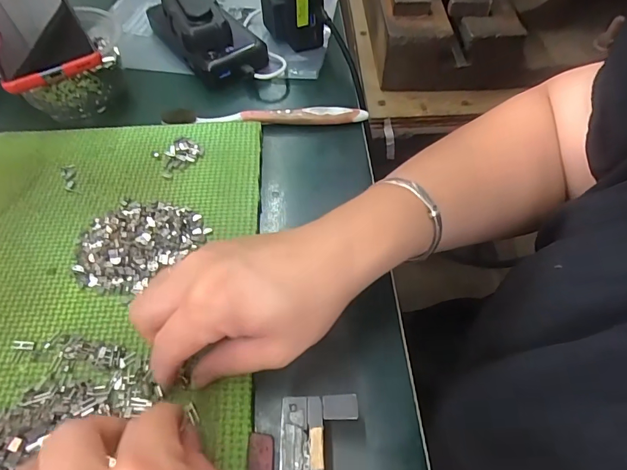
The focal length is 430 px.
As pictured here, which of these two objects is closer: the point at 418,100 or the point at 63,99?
the point at 63,99

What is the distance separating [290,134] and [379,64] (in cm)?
12.5

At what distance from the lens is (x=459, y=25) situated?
0.406m

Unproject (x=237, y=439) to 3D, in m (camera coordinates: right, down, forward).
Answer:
(-0.040, 0.108, 0.226)

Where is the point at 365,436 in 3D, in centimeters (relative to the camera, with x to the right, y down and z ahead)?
(2.9, 11.2, 23.8)

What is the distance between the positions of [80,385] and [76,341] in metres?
0.030

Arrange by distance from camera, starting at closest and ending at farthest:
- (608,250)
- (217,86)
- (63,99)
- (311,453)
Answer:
(608,250) < (311,453) < (63,99) < (217,86)

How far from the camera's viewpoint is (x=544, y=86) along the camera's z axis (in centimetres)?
30.1

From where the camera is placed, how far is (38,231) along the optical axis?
12.43 inches

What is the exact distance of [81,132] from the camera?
14.96 inches

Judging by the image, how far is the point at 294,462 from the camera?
0.201 meters

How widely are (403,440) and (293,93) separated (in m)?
0.329

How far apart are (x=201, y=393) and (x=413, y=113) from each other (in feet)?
1.030

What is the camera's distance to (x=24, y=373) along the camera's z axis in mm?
252

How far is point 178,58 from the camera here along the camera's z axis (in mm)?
457

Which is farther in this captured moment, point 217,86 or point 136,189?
point 217,86

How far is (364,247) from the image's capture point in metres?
0.223

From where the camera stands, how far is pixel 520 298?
0.642ft

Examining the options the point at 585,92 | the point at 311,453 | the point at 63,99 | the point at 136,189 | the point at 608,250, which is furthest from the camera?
the point at 63,99

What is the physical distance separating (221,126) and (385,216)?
0.205m

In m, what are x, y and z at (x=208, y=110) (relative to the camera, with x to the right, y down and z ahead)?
(-0.107, -0.127, 0.438)

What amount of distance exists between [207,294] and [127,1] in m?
0.520

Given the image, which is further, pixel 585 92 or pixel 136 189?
pixel 136 189
